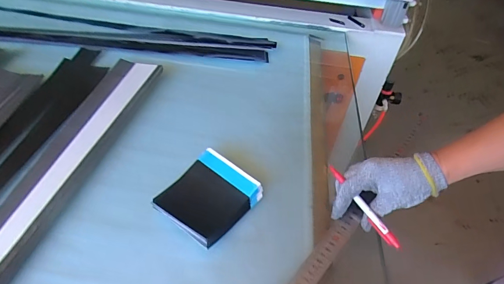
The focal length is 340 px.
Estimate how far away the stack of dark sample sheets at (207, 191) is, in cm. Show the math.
Edges: (178, 226), (239, 167)
Real span ≈ 12.2 cm
Span in pixels = √((239 - 178)² + (226 - 167)²) = 85 px
Distance from the camera = focal length · real span / span in pixels = 340 · 12.2 / 85 = 48.8 cm
